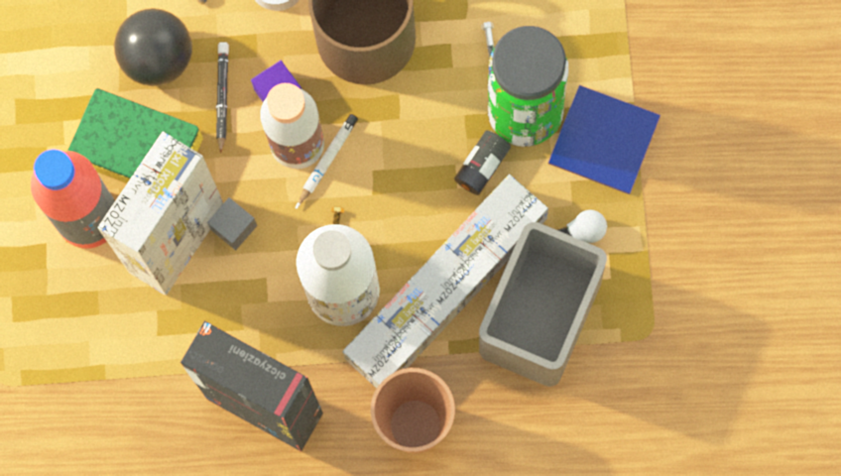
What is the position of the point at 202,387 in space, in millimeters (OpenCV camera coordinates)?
(-174, 119, 1827)

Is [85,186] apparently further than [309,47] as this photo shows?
No

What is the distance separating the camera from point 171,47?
192.1 cm

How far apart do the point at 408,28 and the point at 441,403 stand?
0.312 metres

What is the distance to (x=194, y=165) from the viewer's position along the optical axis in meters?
1.786

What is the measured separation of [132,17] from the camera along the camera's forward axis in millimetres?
1931

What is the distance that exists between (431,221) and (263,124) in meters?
0.173

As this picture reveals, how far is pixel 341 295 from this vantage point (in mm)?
1813

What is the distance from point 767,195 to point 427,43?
1.048 feet

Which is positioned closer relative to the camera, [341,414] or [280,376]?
[280,376]

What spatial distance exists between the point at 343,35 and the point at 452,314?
0.879 feet

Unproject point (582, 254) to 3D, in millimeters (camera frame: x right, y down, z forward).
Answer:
(132, 13, 1866)

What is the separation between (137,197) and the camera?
178.2 cm

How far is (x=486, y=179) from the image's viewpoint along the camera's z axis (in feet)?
6.331

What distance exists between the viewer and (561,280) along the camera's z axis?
1924 millimetres

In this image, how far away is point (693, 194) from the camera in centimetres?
194.2
